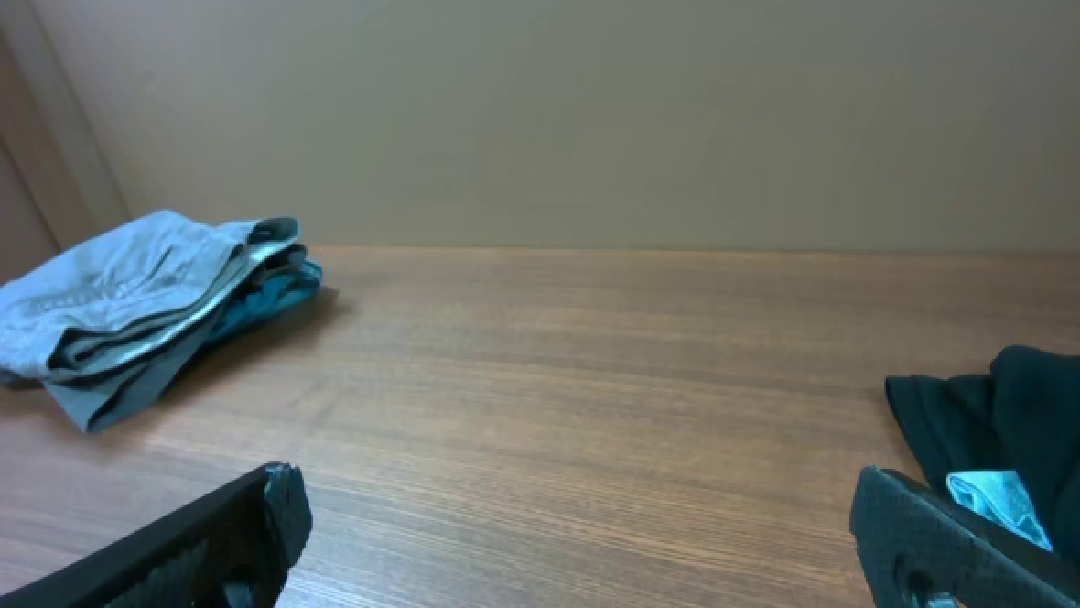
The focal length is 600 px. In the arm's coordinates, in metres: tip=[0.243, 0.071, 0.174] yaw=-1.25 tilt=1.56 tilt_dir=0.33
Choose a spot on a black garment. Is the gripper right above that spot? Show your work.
Black garment: at (1058, 418)
Spot straight below the gripper: below the picture
Error right in the picture ≈ 0.237 m
Error up in the picture ≈ 0.186 m
Picture right, in the arm's axes = (cos(yaw), sin(yaw)) = (cos(-1.25), sin(-1.25)) = (0.315, -0.949)
Picture up, in the arm's axes = (-sin(yaw), cos(yaw)) = (0.949, 0.315)
Move = error right · picture right + error up · picture up = 0.237 · (0.315, -0.949) + 0.186 · (0.949, 0.315) = (0.251, -0.166) m
New position = tip + move = (0.243, 0.071) + (0.251, -0.166) = (0.494, -0.095) m
Length of the move = √(0.251² + (-0.166)²) = 0.301 m
Lined up (within 0.02 m)? 0.301 ≥ 0.02, so no
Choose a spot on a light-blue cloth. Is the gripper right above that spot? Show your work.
Light-blue cloth: at (991, 491)
Spot straight below the gripper: below the picture
Error right in the picture ≈ 0.174 m
Error up in the picture ≈ 0.141 m
Picture right, in the arm's axes = (cos(yaw), sin(yaw)) = (cos(-1.25), sin(-1.25)) = (0.315, -0.949)
Picture up, in the arm's axes = (-sin(yaw), cos(yaw)) = (0.949, 0.315)
Move = error right · picture right + error up · picture up = 0.174 · (0.315, -0.949) + 0.141 · (0.949, 0.315) = (0.189, -0.121) m
New position = tip + move = (0.243, 0.071) + (0.189, -0.121) = (0.432, -0.050) m
Length of the move = √(0.189² + (-0.121)²) = 0.224 m
Lined up (within 0.02 m)? 0.224 ≥ 0.02, so no
